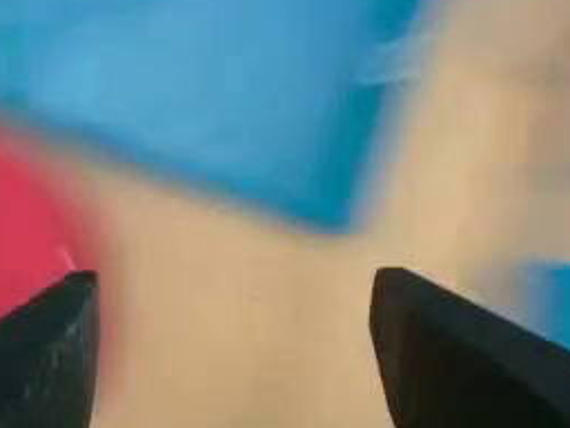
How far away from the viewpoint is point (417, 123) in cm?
29.1

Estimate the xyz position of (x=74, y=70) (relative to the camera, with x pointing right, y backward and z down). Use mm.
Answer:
(-86, -285, -59)

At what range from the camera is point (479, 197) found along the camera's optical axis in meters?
0.285

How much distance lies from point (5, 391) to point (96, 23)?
247 millimetres

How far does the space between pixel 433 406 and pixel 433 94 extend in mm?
219

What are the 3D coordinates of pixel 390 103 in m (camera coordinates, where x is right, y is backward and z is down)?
(0.040, -0.291, -0.043)

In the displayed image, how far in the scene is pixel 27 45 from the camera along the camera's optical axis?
0.287 meters

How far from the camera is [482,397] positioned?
3.07 inches

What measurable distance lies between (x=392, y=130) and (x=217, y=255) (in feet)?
0.276

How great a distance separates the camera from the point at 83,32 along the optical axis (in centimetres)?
28.6

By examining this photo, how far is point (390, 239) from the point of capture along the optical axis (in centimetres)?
28.1

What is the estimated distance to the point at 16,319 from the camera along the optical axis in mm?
81

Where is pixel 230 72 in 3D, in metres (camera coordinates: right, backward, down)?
(-0.022, -0.285, -0.056)

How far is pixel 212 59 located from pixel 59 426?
237mm

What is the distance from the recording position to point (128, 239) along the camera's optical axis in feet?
0.917

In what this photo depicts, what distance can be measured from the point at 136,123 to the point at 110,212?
0.037m

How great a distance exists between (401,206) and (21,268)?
14.4 cm

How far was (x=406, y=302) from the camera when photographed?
0.096 metres
